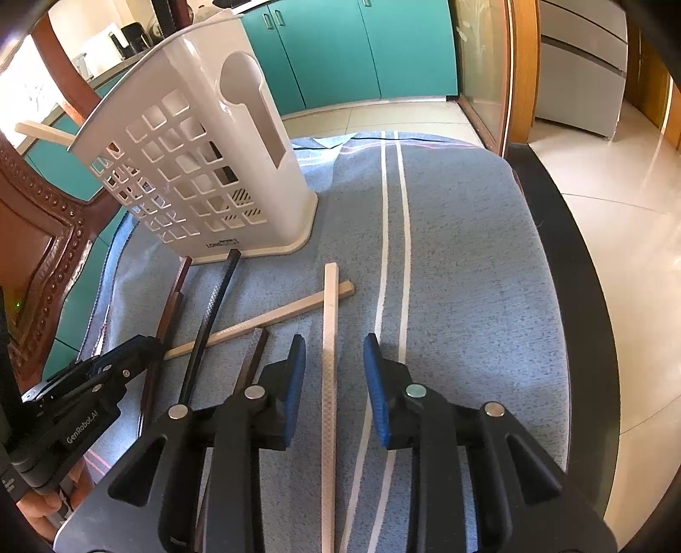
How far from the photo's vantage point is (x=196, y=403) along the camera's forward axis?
142 mm

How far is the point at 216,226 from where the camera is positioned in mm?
174

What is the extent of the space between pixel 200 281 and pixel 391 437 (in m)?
0.19

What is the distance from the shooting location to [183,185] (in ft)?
0.46

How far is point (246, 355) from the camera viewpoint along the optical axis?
0.486 ft

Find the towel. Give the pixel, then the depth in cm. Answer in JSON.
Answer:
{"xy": [468, 255], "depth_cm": 14.3}

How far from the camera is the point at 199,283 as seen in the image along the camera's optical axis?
0.647 ft

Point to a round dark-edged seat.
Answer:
(566, 255)

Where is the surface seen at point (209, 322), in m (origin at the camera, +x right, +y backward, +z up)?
(-0.089, -0.165, -0.031)

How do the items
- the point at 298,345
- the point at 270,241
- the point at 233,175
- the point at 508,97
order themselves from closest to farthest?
the point at 298,345 → the point at 233,175 → the point at 270,241 → the point at 508,97

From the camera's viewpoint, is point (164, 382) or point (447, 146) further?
point (447, 146)

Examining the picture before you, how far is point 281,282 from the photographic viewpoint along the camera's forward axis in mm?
175

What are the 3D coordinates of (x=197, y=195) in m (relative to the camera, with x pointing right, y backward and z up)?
(-0.090, -0.147, 0.053)

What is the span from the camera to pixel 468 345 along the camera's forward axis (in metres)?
0.12

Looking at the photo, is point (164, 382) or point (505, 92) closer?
point (164, 382)

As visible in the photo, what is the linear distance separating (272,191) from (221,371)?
0.12m

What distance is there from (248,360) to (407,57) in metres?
1.43

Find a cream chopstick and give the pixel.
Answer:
[42, 130]

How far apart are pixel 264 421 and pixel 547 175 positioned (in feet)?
3.71

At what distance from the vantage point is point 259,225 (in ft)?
0.56
